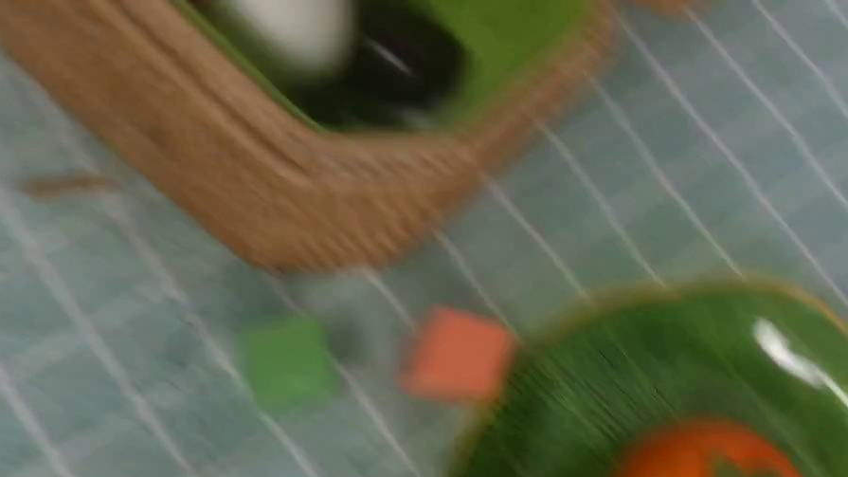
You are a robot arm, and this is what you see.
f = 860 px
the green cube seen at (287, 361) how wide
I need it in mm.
40
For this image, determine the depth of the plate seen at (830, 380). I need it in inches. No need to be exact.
16
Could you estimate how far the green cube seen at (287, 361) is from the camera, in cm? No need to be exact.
37
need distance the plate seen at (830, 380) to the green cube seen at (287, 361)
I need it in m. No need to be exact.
0.26
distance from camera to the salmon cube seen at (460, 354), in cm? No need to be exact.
38
